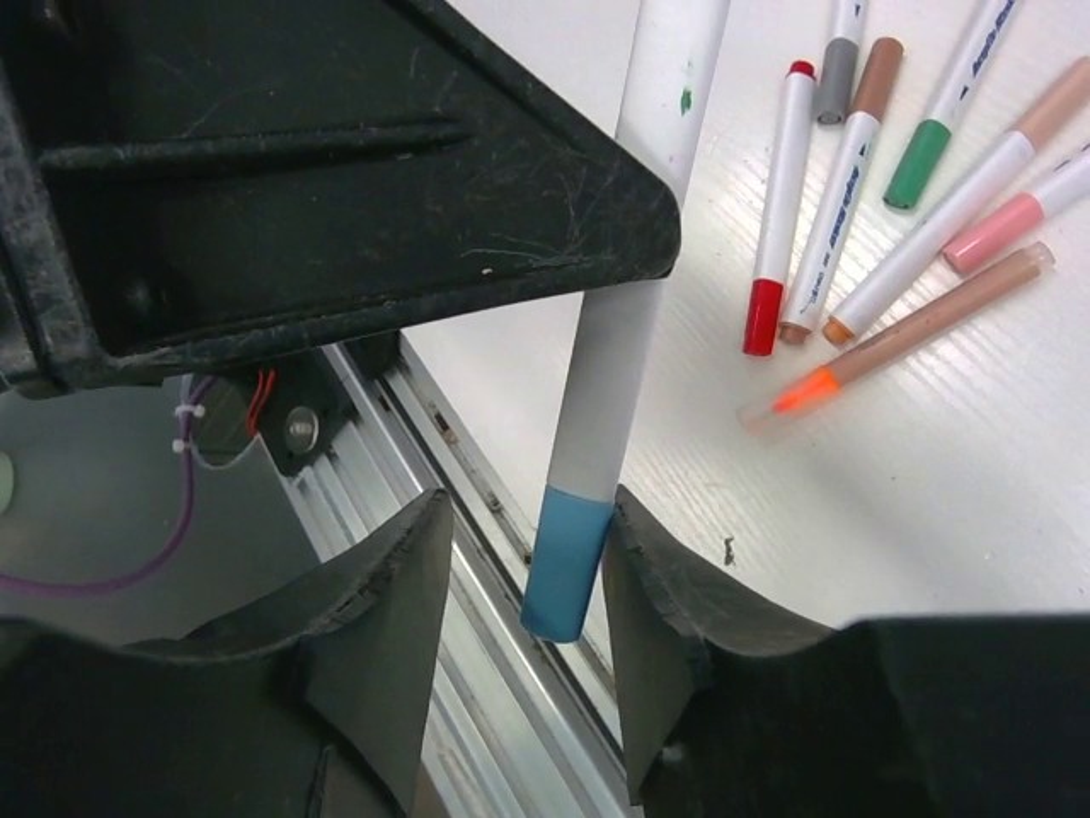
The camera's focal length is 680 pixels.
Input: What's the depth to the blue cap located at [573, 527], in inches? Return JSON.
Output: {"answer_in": 5}
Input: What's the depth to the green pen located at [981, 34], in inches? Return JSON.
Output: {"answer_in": 10}
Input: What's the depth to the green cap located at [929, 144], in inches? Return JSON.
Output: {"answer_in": 10}
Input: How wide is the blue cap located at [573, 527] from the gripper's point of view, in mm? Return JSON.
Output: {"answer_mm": 12}
